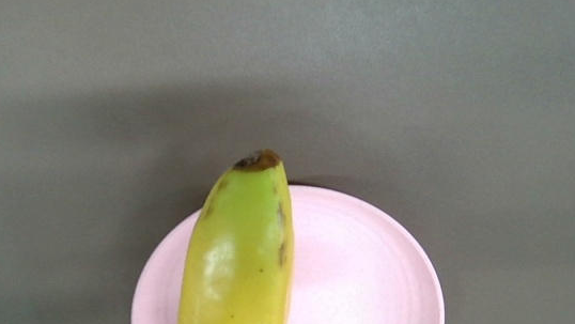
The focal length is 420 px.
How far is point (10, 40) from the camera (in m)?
0.227
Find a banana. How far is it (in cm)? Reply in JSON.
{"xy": [238, 257], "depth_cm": 12.5}
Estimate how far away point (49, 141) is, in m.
0.246
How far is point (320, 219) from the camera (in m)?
0.249
